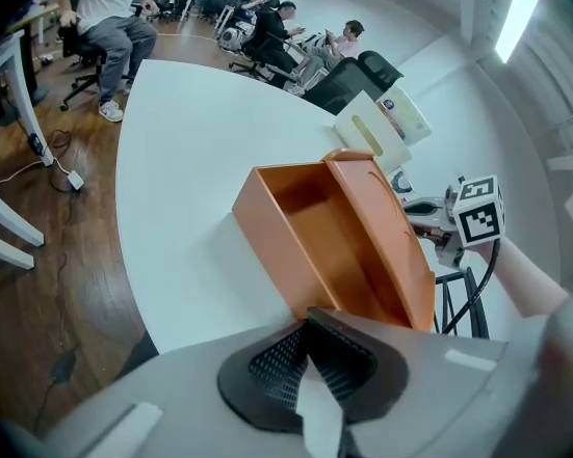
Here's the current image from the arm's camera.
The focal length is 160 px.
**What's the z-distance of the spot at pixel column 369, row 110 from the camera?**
Measured from the camera, the spot at pixel column 369, row 110 is 28.4cm away.

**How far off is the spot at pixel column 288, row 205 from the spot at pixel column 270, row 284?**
The real-world distance between the spot at pixel column 270, row 284 and the spot at pixel column 288, row 205 is approximately 8.8cm.

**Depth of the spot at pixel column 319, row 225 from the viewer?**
In camera coordinates, the spot at pixel column 319, row 225 has a depth of 18.5cm.

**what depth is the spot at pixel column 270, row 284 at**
From the viewpoint of this photo, the spot at pixel column 270, row 284 is 13.6cm away.

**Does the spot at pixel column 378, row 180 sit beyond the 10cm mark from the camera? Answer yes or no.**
yes

